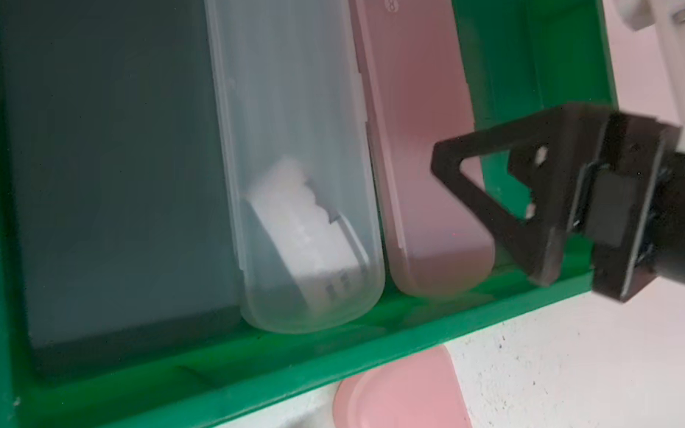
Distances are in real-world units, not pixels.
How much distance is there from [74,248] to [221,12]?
4.29 inches

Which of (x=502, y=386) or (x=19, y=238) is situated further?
(x=502, y=386)

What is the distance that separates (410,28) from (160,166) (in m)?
0.164

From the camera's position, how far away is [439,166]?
23.3 centimetres

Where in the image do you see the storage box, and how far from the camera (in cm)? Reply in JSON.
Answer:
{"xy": [183, 407], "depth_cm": 16.7}

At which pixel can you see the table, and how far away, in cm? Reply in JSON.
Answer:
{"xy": [566, 392], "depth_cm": 36.1}

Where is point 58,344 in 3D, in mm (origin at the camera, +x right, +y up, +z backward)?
(-90, -40, -182)

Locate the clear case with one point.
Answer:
(275, 86)

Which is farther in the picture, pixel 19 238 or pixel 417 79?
pixel 417 79

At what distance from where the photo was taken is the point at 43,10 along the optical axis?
7.62 inches

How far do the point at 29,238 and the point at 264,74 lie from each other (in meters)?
0.109

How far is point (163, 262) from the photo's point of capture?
0.202 m

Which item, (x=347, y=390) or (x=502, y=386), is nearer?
(x=347, y=390)

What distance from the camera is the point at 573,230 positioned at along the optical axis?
0.187 meters

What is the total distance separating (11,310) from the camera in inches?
6.37

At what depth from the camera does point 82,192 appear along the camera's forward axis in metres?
0.191

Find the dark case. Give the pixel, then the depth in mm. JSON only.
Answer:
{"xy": [91, 86], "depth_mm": 198}

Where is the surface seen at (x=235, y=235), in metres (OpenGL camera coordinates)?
(-0.042, -0.008, -0.220)

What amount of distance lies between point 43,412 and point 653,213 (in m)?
0.218

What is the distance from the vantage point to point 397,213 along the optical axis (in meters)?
0.271

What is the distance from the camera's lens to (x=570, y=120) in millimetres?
176
